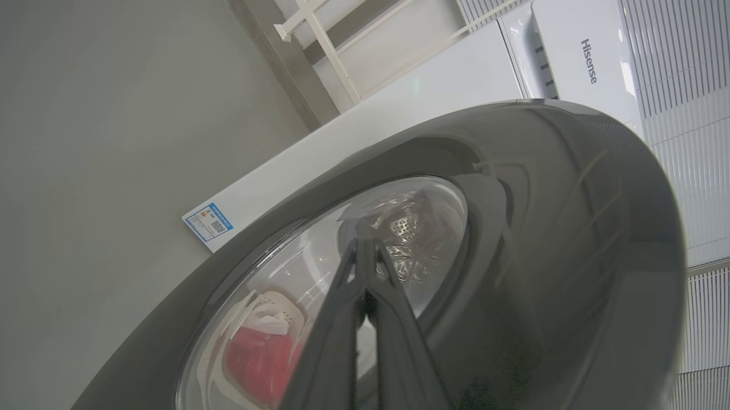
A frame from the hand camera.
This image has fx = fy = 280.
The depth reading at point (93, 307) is forty-six centimetres.
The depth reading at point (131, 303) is fifty-one centimetres.
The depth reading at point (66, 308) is forty-three centimetres.
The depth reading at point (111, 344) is forty-seven centimetres.
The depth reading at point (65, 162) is forty-nine centimetres.
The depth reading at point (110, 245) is fifty-two centimetres.
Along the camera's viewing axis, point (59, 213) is forty-six centimetres out.
